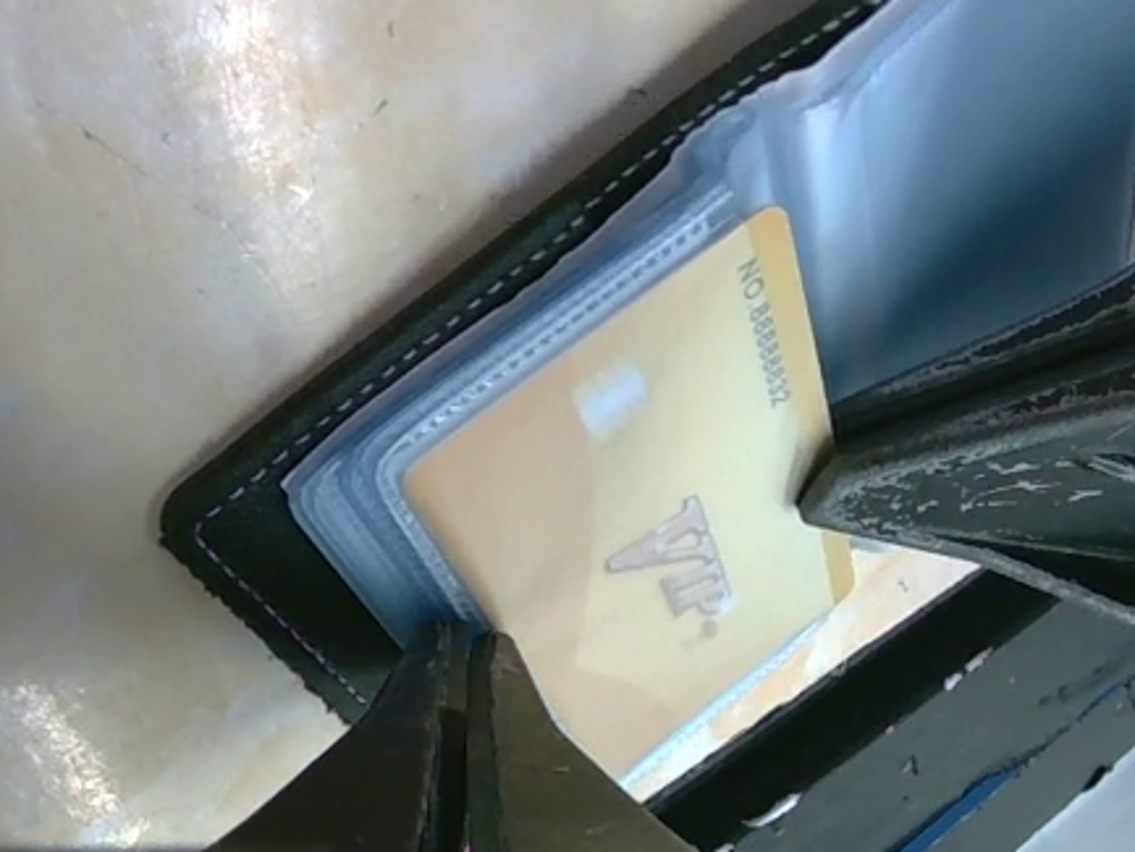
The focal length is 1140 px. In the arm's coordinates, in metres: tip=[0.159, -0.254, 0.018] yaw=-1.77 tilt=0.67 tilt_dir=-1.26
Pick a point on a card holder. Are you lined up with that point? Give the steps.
Card holder: pixel (1010, 121)
Spot straight below the gripper: (432, 633)
Gap right in the picture: about 0.083 m
Gap up in the picture: about 0.061 m
Picture right, in the arm's axes = (cos(yaw), sin(yaw)) = (cos(-1.77), sin(-1.77)) = (-0.198, -0.980)
Picture up, in the arm's axes = (-sin(yaw), cos(yaw)) = (0.980, -0.198)
Move = gap right * picture right + gap up * picture up = 0.083 * (-0.198, -0.980) + 0.061 * (0.980, -0.198) = (0.043, -0.093) m
Target = tip + move = (0.159, -0.254) + (0.043, -0.093) = (0.202, -0.347) m
Distance to move = sqrt(0.043^2 + (-0.093)^2) = 0.102 m
Lined up (within 0.02 m)? 0.102 >= 0.02, so no
